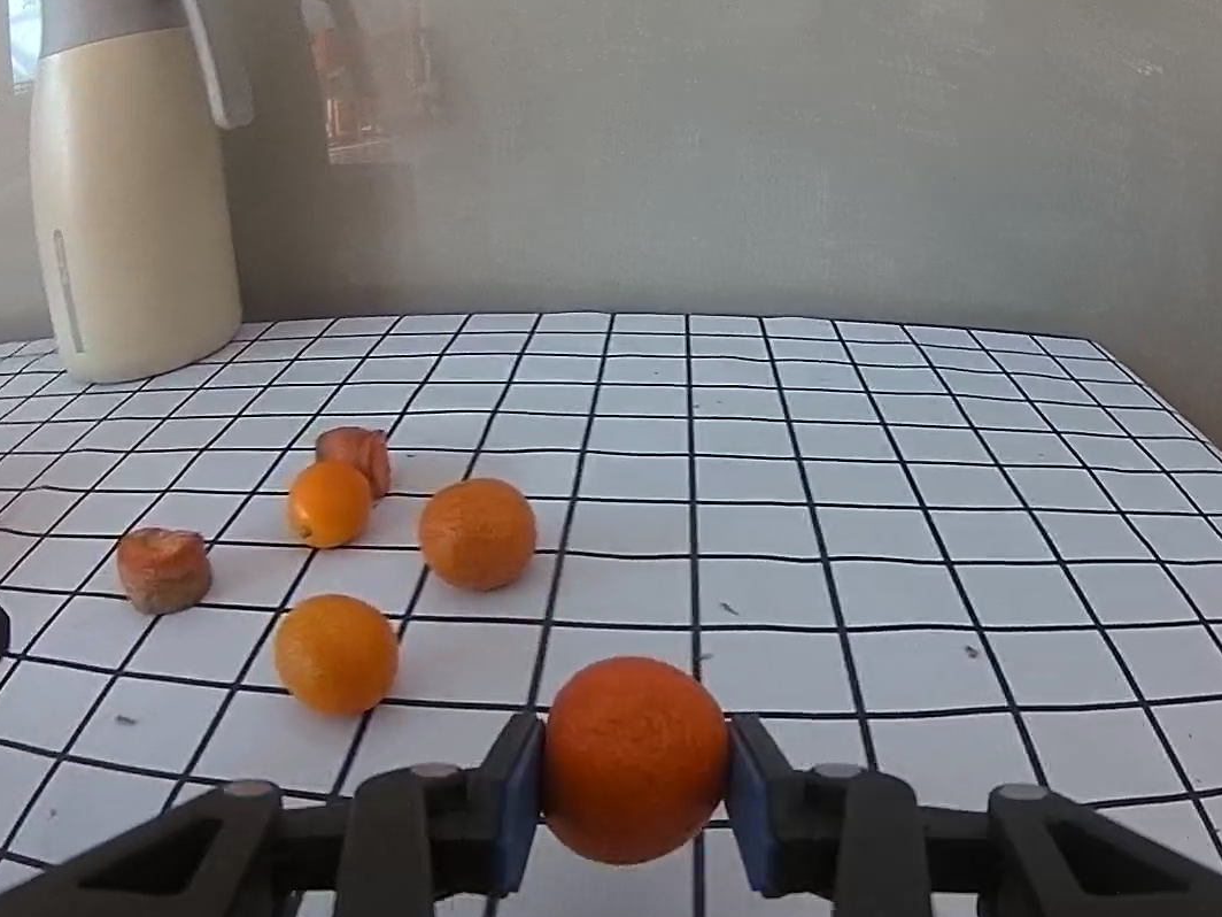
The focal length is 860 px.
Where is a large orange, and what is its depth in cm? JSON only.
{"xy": [633, 770], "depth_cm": 12.5}
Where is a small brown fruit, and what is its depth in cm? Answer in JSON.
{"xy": [161, 563], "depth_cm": 26.8}
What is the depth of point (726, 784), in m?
0.131
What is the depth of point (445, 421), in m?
0.413
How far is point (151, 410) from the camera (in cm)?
43.2
